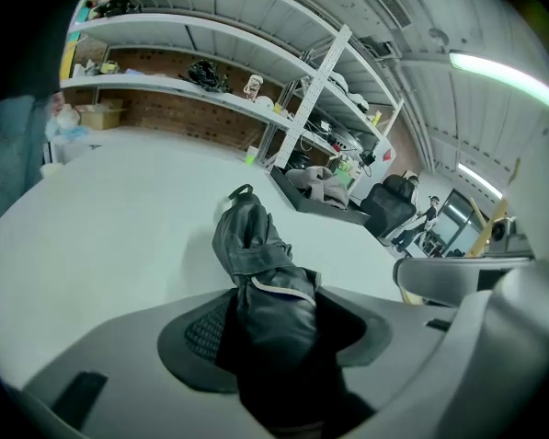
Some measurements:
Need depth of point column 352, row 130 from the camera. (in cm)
149.6 cm

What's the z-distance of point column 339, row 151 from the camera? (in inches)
42.9 in

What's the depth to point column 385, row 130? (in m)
1.099 m

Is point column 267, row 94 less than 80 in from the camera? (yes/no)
Yes

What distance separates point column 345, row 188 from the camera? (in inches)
14.5 in

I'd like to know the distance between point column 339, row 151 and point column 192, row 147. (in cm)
123.1 cm

